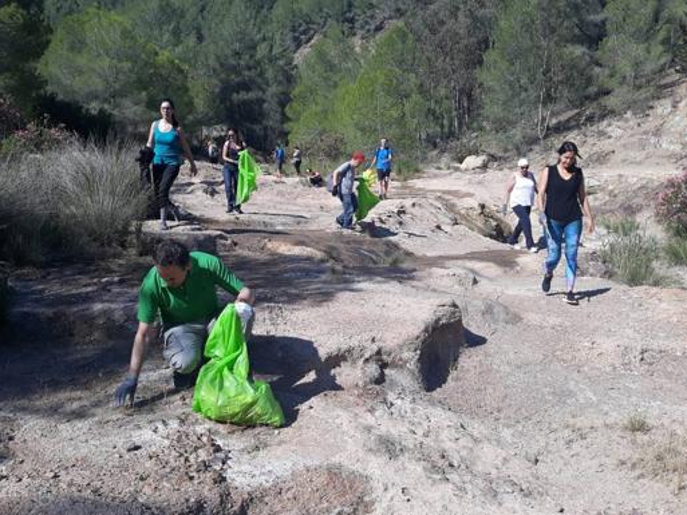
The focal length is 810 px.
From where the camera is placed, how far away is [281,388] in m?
5.09

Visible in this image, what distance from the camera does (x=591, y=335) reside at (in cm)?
683

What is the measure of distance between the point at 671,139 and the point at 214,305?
106 ft

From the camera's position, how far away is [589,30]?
154 ft

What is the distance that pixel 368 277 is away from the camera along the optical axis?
7.81m

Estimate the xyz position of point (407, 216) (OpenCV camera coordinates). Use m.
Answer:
(1.19, -0.77, 14.90)

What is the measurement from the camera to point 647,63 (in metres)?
40.3

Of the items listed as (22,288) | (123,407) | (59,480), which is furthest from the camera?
(22,288)

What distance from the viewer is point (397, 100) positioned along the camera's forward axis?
3573 centimetres

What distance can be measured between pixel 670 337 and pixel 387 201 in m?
9.72

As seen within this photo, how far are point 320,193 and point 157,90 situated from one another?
1982cm

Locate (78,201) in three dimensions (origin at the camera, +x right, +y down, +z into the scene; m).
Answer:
(-2.92, -0.62, 8.84)

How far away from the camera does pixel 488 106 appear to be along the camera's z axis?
41.9m

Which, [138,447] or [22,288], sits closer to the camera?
[138,447]

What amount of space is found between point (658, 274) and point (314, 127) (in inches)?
1351

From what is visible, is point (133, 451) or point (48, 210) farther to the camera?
point (48, 210)

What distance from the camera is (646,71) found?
4062 centimetres

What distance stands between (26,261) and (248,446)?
174 inches

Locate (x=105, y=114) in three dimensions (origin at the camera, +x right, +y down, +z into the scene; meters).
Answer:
(-8.54, -5.13, 28.74)

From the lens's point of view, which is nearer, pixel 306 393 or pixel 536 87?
pixel 306 393

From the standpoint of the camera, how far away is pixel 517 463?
4.65m

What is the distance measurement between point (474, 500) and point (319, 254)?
5.59m

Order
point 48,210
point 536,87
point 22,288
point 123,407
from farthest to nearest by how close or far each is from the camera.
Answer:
point 536,87, point 48,210, point 22,288, point 123,407
